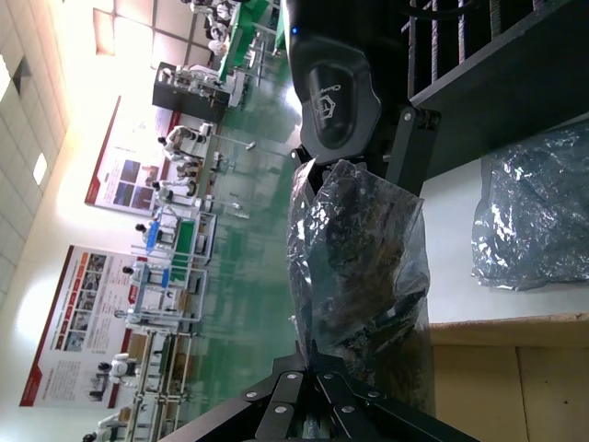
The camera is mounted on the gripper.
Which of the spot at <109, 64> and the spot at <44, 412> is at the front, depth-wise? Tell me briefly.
Closer: the spot at <44, 412>

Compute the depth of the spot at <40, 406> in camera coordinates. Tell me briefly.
Maybe 5.24m.

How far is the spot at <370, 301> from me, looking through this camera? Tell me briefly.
Looks like 0.16m.

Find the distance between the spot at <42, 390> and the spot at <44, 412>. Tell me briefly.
Straight line: 0.33m.

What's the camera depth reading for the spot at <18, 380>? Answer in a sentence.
The depth is 5.22m.

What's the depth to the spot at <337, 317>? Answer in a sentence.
That's 0.16m.

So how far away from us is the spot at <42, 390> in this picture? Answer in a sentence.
The depth is 5.24m.

